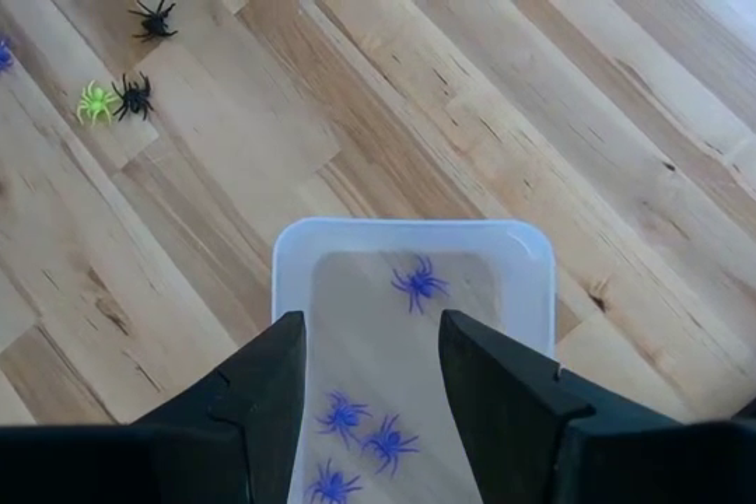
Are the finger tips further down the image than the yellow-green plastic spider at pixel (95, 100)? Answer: yes
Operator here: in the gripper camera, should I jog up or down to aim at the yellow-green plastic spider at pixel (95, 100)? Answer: up
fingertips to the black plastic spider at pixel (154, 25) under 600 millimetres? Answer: yes
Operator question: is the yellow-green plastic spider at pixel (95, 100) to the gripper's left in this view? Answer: yes
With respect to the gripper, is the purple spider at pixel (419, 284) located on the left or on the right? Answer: right
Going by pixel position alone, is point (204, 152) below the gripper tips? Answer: no
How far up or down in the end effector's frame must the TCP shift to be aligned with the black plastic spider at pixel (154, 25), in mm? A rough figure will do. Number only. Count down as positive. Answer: -91
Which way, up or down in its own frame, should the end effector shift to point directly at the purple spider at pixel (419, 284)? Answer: down
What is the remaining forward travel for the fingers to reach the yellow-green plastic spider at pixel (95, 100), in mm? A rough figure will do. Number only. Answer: 223
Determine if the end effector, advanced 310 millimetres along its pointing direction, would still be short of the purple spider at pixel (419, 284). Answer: no
